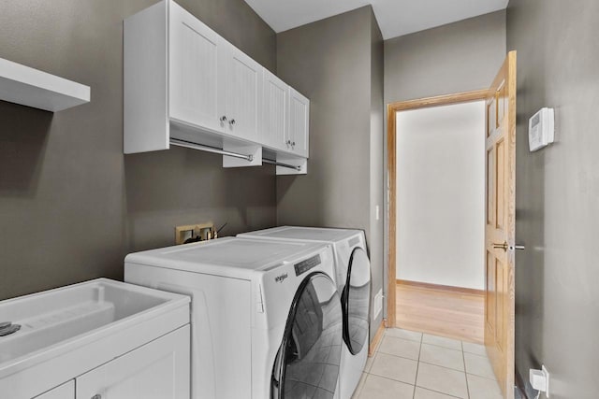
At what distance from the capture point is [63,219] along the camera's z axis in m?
1.25

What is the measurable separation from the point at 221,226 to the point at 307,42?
5.91 feet

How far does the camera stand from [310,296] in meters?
1.30

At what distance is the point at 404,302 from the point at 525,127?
2444 millimetres

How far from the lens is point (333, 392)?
1.55m

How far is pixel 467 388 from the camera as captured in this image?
2.02 m

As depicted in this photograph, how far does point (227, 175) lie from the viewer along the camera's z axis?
220 cm

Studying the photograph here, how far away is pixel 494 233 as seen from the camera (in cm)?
217

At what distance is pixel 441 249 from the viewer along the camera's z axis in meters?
4.18

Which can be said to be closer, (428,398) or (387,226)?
(428,398)

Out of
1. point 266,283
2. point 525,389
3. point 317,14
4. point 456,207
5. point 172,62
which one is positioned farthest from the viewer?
point 456,207

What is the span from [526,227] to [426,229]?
241cm

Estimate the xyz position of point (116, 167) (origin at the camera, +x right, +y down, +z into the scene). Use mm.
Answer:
(-881, -153, 1463)

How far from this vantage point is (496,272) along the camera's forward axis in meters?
2.12

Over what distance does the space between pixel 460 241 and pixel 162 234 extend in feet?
12.4

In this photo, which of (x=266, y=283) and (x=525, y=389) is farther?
(x=525, y=389)

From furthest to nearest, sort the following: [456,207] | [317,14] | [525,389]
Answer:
[456,207], [317,14], [525,389]

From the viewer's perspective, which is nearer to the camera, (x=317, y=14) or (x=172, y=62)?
(x=172, y=62)

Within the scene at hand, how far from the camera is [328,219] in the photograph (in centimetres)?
259

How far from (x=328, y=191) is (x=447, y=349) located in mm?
1654

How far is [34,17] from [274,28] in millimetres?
2000

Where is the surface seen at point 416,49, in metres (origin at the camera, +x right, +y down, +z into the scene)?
(1.10, -1.42, 2.86)

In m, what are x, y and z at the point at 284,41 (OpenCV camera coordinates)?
(-0.14, -1.47, 2.83)
